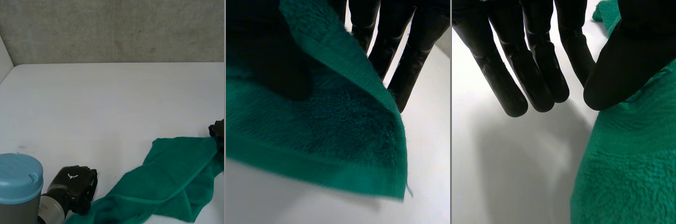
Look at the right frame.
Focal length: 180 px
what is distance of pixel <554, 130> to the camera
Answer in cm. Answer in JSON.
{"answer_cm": 23}
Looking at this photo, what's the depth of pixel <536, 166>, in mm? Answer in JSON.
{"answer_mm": 203}
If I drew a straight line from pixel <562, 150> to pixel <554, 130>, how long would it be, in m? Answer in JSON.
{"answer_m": 0.03}
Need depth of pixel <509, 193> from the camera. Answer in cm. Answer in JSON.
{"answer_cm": 19}
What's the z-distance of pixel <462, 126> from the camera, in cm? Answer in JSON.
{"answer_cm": 24}
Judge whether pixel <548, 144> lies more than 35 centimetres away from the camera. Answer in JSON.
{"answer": false}
